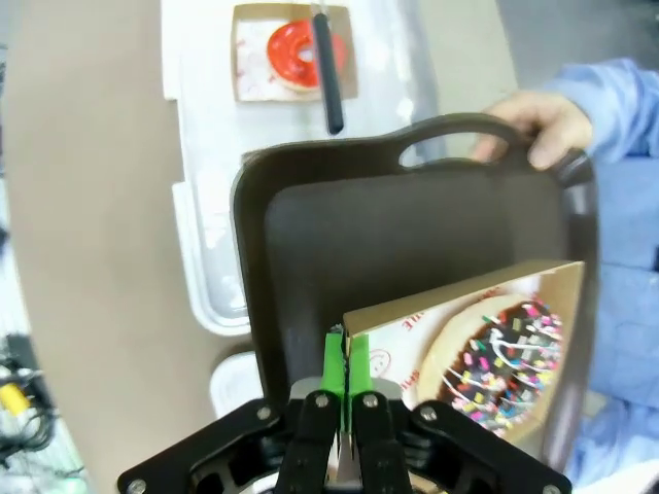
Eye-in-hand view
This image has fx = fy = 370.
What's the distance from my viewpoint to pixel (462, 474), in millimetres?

It's about 82 millimetres away.

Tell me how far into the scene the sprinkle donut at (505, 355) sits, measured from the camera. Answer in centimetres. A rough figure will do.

Approximately 20 centimetres.

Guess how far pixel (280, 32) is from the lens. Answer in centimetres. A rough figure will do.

Close to 38 centimetres.

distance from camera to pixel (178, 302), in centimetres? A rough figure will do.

Its depth is about 42 centimetres.

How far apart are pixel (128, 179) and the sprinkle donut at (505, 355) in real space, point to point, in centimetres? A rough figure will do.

Around 42 centimetres, point to point.

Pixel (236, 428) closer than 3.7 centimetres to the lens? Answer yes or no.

No

